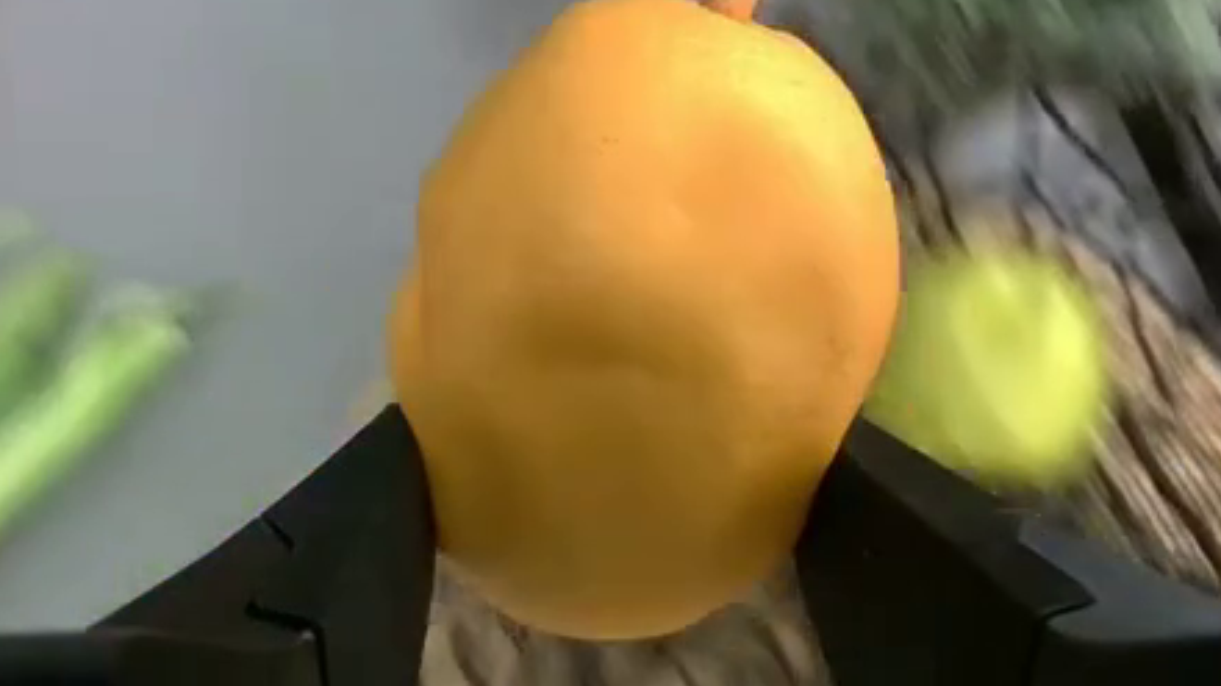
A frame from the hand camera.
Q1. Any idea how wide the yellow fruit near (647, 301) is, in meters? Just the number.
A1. 0.051

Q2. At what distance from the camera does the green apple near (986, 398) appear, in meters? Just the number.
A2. 0.243

